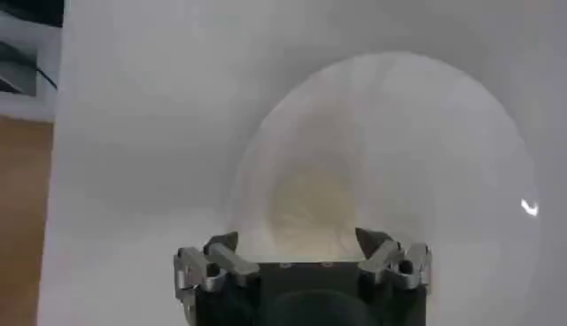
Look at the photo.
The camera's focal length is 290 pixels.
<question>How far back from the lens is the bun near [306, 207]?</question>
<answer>Looking through the camera, the bun near [306, 207] is about 26.4 cm away.</answer>
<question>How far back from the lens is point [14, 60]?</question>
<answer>Looking through the camera, point [14, 60] is about 66.4 cm away.</answer>
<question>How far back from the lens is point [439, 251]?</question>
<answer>Looking through the camera, point [439, 251] is about 29.2 cm away.</answer>
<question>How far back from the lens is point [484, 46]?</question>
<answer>Looking through the camera, point [484, 46] is about 30.2 cm away.</answer>
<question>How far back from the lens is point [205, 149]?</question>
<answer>Looking through the camera, point [205, 149] is about 25.2 cm away.</answer>
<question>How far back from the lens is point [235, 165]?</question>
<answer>Looking through the camera, point [235, 165] is about 25.7 cm away.</answer>
